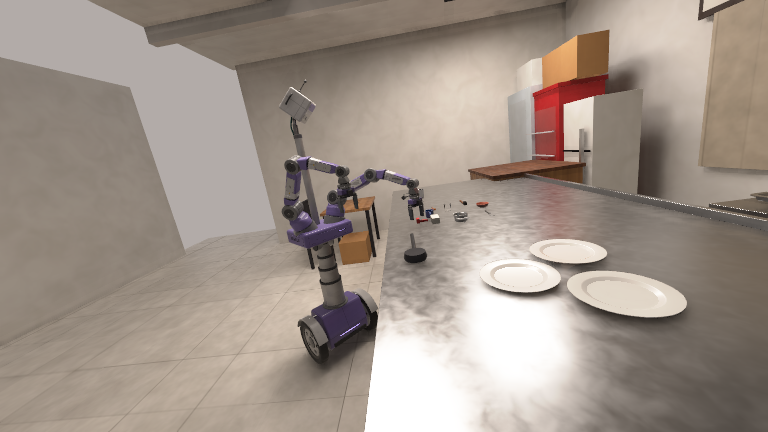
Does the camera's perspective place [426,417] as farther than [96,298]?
No

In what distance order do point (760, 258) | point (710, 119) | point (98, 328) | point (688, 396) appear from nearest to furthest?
point (688, 396) < point (760, 258) < point (710, 119) < point (98, 328)

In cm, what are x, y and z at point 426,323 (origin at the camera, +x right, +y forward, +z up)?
(12.6, 80.8, -31.8)

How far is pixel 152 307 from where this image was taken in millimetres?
3410

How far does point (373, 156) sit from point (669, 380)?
4.62 m

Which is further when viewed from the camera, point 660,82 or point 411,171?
point 411,171

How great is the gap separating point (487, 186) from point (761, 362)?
239.0 centimetres

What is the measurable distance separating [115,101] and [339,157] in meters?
3.89

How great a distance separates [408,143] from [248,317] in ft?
11.65

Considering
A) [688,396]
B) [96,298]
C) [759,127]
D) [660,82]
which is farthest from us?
[96,298]

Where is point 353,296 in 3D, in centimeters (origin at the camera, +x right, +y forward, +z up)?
(-24.1, 215.7, -63.5)

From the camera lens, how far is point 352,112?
4.72 m

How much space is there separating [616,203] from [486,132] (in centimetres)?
336.3

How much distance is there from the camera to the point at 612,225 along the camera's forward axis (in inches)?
51.76

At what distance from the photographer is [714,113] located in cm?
239.8

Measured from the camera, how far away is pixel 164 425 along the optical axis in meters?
1.70

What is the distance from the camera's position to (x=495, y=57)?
4.41 metres

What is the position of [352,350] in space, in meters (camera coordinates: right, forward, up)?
(-0.242, 2.100, -1.033)

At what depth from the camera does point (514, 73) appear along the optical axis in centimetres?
445.3

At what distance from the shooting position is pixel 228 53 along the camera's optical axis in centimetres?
414.2

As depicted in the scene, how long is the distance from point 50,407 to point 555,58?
580.3 centimetres

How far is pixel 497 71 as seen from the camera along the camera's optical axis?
4.46 meters
